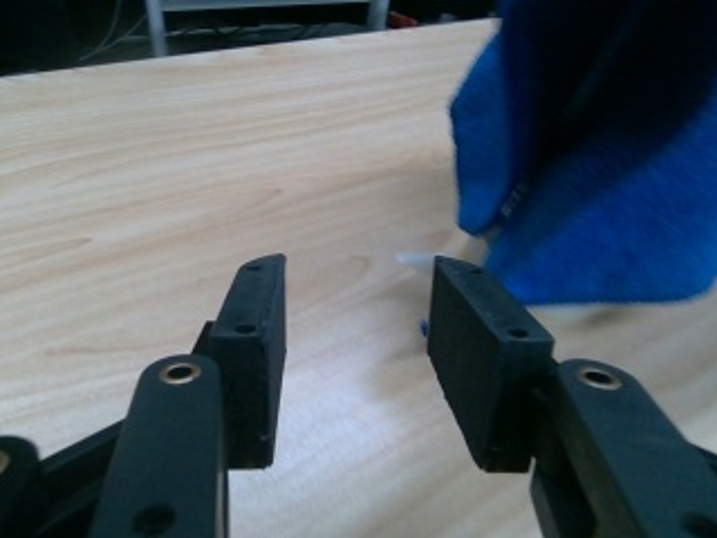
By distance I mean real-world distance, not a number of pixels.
The distance separating the point at (395, 386) and the point at (364, 476) is roughly 4 cm.
The point at (218, 158) has a depth from the camera of 27 cm.
The point at (70, 370) has a depth from the camera of 17 cm.
Comparing the point at (554, 404) with the point at (364, 476), the nearer to the camera is the point at (554, 404).
Measured from the camera, the point at (14, 494) is 5 cm away.
The z-distance from the camera to the point at (243, 32) is 187 cm.
